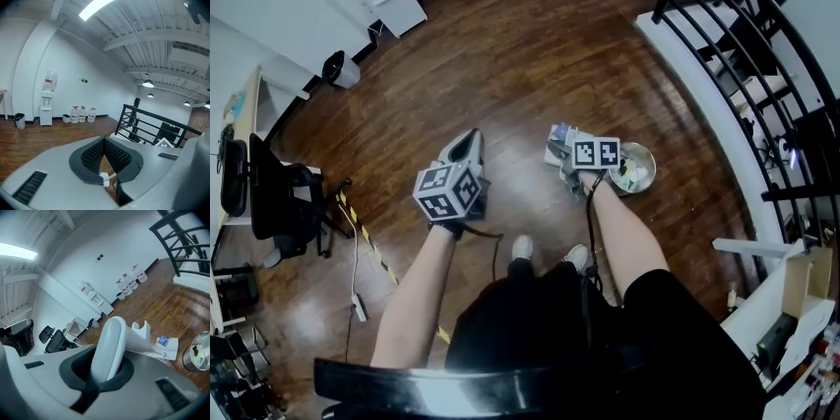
As far as I can tell, the spot at pixel (63, 280) is five feet from the camera.
Relative to the camera, the spot at pixel (102, 322) sits at a depth of six feet.
The picture puts the spot at pixel (135, 286) at a depth of five feet.
The depth at the spot at pixel (111, 288) is six feet.
The spot at pixel (101, 289) and the spot at pixel (95, 266) sit about two feet from each other.
The distance from the camera to the spot at pixel (95, 266) is five feet.
As far as I can tell, the spot at pixel (101, 289) is six feet from the camera.
The range from the camera to the spot at pixel (59, 328) is eight feet.
